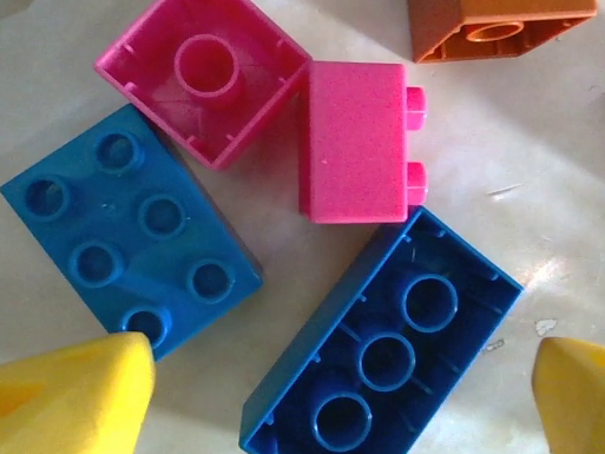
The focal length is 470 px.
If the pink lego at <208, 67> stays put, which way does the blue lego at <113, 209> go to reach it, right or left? right
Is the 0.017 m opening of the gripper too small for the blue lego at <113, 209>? yes
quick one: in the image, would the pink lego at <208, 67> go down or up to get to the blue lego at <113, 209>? down
